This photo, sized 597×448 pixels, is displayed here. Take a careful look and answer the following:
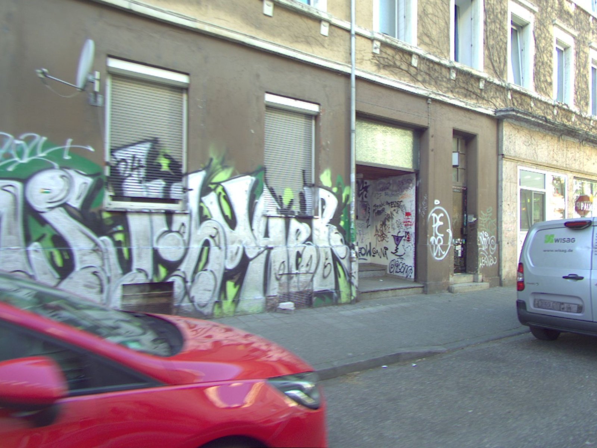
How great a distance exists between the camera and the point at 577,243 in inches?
195

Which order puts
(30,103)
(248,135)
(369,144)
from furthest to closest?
(369,144) > (248,135) > (30,103)

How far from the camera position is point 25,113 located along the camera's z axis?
14.9 ft

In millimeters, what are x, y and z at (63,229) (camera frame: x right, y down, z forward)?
(-3097, 70, 4764)

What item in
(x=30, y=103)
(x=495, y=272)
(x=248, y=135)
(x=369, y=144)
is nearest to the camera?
(x=30, y=103)

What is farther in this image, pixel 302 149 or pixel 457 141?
pixel 457 141

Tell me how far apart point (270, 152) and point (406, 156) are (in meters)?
3.75

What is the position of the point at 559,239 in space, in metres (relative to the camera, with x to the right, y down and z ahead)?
(3.62, 0.20, 5.19)

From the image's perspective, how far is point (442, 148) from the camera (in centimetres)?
889

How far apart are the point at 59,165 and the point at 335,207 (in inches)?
178

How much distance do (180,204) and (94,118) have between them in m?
1.64

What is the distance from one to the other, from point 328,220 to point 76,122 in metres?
4.38

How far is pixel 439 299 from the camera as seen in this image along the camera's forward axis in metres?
7.77

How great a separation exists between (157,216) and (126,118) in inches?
56.9

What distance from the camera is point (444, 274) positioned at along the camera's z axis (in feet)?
29.2

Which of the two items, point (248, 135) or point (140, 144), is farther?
point (248, 135)

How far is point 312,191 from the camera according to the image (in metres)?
7.03

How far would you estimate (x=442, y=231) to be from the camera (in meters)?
8.93

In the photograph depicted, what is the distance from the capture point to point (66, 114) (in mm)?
4807

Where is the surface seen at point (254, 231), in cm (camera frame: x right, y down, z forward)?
(-75, 12, 625)

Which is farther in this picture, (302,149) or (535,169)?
(535,169)

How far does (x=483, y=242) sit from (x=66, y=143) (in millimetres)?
9364

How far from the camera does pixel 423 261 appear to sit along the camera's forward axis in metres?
8.57
